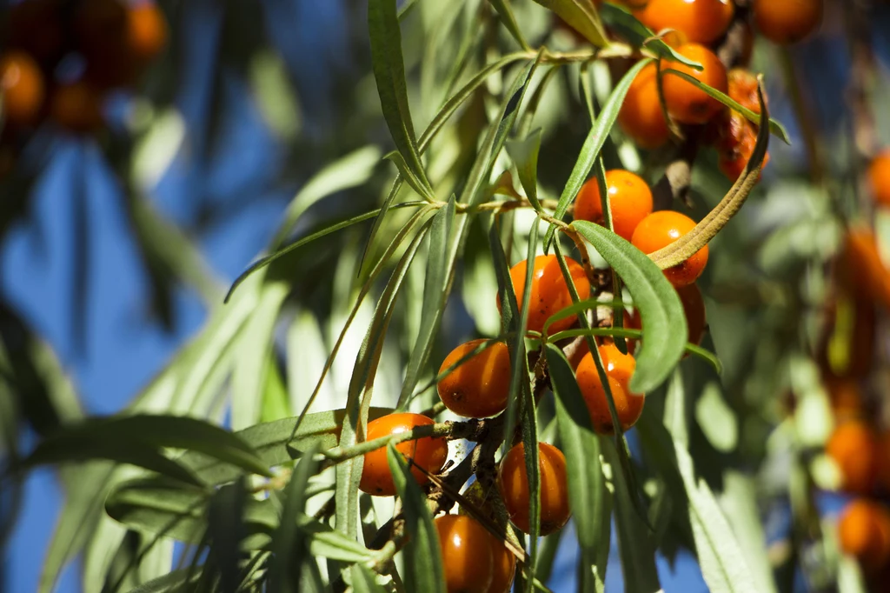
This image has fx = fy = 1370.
How far does the narrow silver-green leaf at x=594, y=145 lie from the point of view of this shot (centimetres)? Answer in JSON. -> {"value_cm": 13.6}
Which one is more in the foreground, point x=667, y=456 or the green leaf at x=579, y=454? Answer in JSON. -> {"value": "green leaf at x=579, y=454"}
Give me the range from the camera to the ripe orange fruit at x=548, y=488. Give it in centimetres. Answer in JSON. -> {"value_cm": 13.1}
Tell me how far into the scene point x=452, y=377 sits, measured from the camera. Give it in centimetres. Answer in JSON. -> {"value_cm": 13.3}
